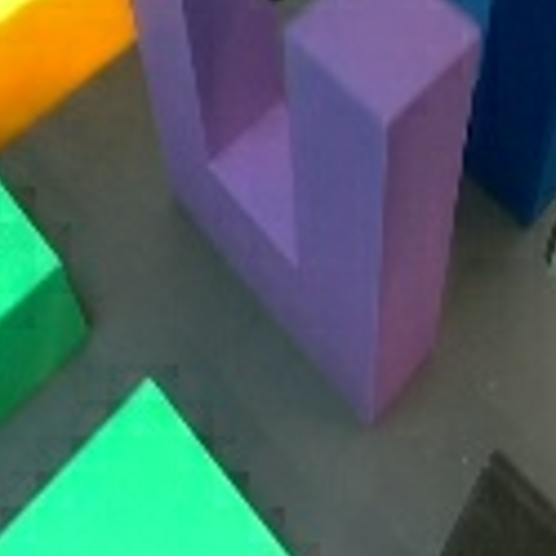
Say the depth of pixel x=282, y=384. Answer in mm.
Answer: About 222 mm
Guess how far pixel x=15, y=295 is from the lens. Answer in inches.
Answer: About 8.1 in
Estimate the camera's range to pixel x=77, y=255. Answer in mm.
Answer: About 249 mm
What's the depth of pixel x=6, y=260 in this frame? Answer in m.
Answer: About 0.212 m
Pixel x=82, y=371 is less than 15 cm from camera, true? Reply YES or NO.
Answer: NO
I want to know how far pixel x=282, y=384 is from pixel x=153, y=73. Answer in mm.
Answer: About 82 mm
